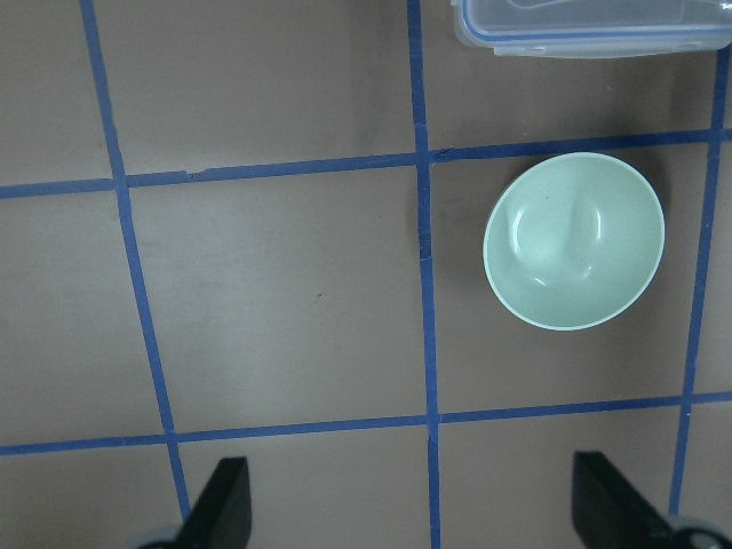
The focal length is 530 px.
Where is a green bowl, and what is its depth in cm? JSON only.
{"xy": [573, 243], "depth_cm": 44.6}
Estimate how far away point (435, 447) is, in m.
0.505
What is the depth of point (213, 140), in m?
0.422
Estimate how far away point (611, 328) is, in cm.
47.4
